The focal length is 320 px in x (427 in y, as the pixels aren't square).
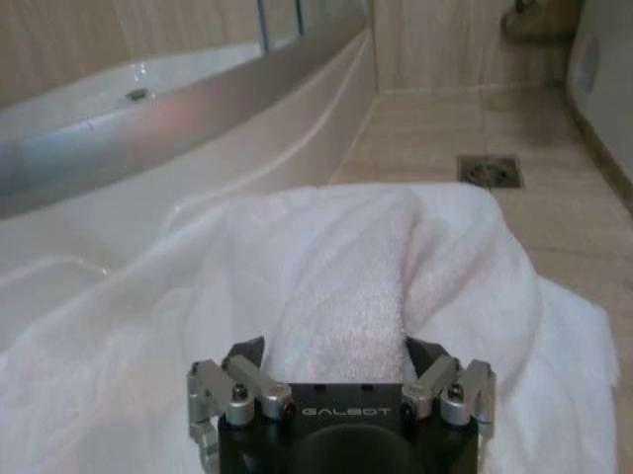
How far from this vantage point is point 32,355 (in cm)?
40.8

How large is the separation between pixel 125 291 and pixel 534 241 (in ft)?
1.856

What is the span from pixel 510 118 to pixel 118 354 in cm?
78.3

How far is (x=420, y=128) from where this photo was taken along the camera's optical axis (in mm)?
737

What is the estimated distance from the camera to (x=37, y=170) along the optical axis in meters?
0.375

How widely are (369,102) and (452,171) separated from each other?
341mm

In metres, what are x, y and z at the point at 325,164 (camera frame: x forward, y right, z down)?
(0.625, 0.010, -0.111)

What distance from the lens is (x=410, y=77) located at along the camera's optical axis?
2.927 feet

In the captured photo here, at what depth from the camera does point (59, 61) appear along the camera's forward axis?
0.961 m

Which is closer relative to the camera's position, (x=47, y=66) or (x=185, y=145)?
(x=185, y=145)

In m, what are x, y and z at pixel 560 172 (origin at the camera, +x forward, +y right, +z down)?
(0.529, 0.396, -0.084)

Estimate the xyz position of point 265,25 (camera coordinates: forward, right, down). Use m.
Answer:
(0.499, -0.086, -0.251)

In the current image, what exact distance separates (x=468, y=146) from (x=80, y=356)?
0.695 metres

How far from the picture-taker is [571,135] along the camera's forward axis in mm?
597

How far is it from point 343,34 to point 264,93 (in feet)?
0.961

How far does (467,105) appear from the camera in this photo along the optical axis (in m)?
0.774

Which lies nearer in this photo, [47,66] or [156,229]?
[156,229]

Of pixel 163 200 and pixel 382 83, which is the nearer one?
pixel 163 200

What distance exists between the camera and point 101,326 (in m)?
0.430

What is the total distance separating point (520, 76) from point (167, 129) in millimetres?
820

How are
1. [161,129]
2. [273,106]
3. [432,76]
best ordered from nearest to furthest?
[161,129] < [273,106] < [432,76]

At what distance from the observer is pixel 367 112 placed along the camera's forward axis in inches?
33.04

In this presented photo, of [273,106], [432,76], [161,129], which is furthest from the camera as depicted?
[432,76]
